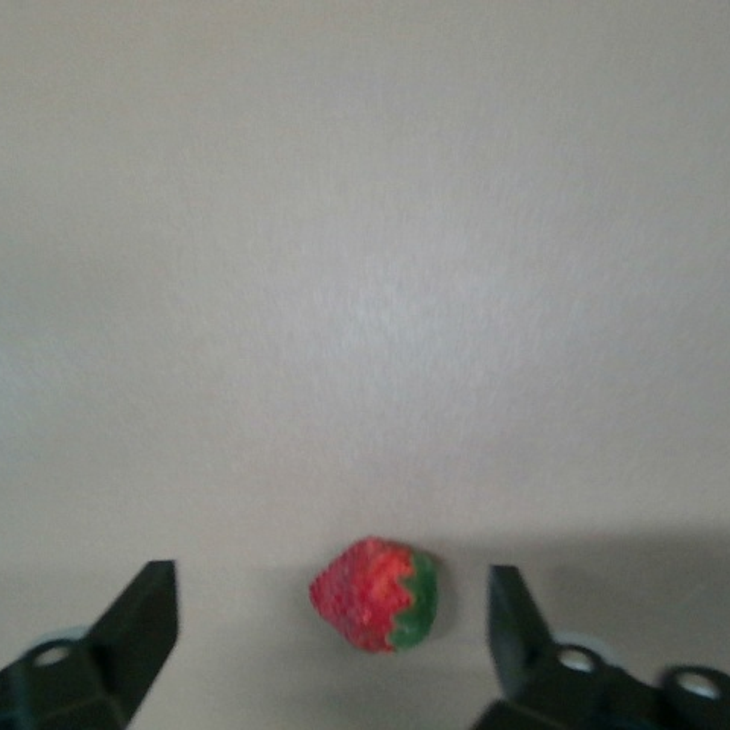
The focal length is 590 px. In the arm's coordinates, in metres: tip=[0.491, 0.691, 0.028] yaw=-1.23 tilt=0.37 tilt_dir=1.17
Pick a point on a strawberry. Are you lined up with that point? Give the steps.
Strawberry: at (374, 592)
Going straight down, the gripper lands at: (356, 568)
Gap right in the image ≈ 0.006 m
Gap up in the image ≈ -0.006 m
Image right, in the arm's axes = (cos(yaw), sin(yaw)) = (cos(-1.23), sin(-1.23)) = (0.334, -0.942)
Image up, in the arm's axes = (-sin(yaw), cos(yaw)) = (0.942, 0.334)
Move = gap right × image right + gap up × image up = 0.006 × (0.334, -0.942) + (-0.006) × (0.942, 0.334) = (-0.004, -0.008) m
Goal = tip + move = (0.491, 0.691) + (-0.004, -0.008) = (0.487, 0.683) m
Distance to move = √((-0.004)² + (-0.008)²) = 0.009 m
Lined up (within 0.02 m)? 0.009 < 0.02, so yes
